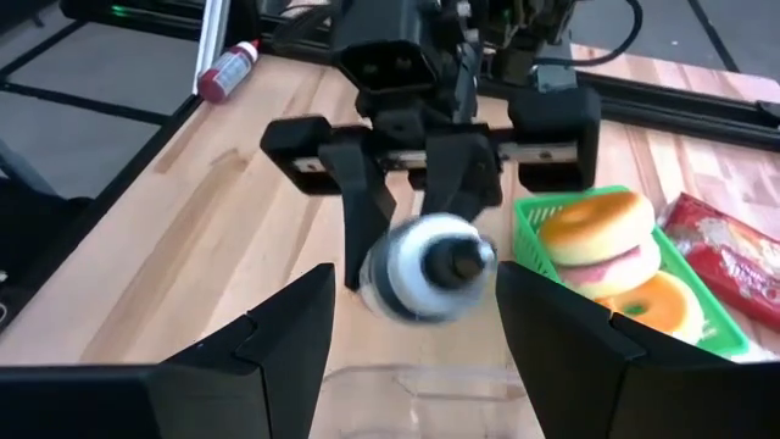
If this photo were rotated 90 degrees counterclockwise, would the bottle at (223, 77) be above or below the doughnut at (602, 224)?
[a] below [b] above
a
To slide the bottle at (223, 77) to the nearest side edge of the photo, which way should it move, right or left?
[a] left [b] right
a
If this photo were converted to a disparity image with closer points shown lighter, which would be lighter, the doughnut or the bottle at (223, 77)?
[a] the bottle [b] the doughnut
b
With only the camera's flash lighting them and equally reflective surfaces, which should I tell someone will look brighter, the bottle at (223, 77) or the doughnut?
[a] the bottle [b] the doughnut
b
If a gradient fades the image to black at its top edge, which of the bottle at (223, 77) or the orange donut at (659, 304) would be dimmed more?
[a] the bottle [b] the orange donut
a
